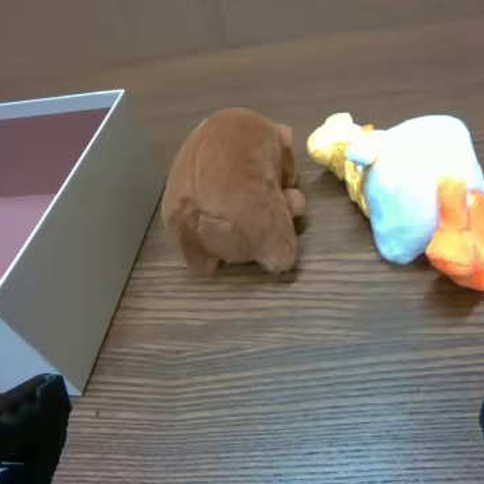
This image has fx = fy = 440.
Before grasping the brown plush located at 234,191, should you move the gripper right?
no
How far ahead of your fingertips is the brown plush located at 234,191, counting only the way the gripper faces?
17.1 cm
